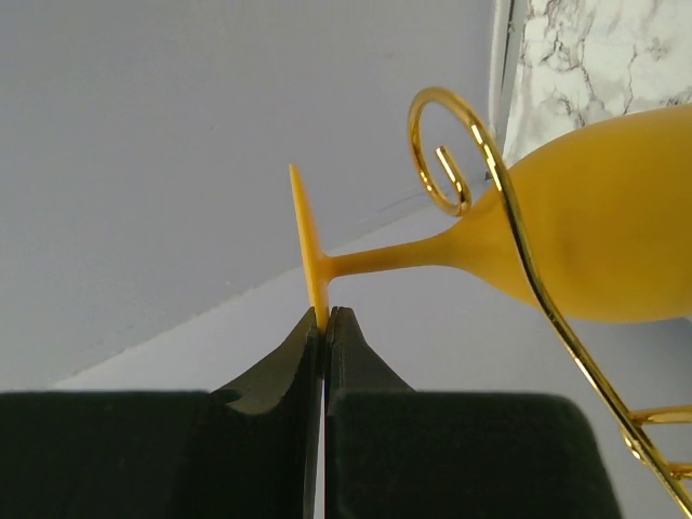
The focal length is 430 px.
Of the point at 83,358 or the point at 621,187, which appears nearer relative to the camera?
the point at 621,187

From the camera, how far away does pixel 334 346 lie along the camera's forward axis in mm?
104

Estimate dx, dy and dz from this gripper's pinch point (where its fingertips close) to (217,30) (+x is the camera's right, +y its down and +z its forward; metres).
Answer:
(-0.100, -0.208, 0.191)

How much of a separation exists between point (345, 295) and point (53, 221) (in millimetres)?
297

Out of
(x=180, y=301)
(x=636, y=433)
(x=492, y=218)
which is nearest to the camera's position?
(x=636, y=433)

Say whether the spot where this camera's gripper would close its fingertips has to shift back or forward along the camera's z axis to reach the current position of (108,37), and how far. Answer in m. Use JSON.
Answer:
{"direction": "forward", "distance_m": 0.161}

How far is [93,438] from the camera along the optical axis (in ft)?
0.103

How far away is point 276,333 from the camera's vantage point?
1.570 feet

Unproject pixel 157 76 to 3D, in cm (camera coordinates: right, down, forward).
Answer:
(-15.7, -15.4, 34.1)

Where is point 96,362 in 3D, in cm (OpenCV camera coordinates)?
(-29.5, 11.3, 48.9)

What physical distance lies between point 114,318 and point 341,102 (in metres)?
0.338

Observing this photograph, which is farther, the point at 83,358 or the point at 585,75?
the point at 83,358

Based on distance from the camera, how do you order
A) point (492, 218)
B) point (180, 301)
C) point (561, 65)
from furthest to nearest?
1. point (180, 301)
2. point (561, 65)
3. point (492, 218)

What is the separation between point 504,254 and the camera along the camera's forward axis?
135mm

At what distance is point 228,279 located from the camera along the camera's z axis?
50.5cm

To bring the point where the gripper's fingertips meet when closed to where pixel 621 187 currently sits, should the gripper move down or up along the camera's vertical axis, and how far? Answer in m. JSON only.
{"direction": "up", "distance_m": 0.041}

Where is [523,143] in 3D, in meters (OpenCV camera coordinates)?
(0.197, -0.138, 0.477)

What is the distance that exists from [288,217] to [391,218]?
149mm

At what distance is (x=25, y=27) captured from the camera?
11.32 inches

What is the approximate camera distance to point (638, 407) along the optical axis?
0.369 meters

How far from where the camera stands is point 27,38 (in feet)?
0.956

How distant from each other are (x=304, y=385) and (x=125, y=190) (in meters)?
0.373

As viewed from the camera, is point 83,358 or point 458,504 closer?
point 458,504

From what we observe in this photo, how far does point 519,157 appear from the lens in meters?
0.495

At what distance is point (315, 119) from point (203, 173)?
123 mm

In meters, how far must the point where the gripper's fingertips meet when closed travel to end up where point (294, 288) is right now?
0.375

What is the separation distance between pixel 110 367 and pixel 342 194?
0.335 meters
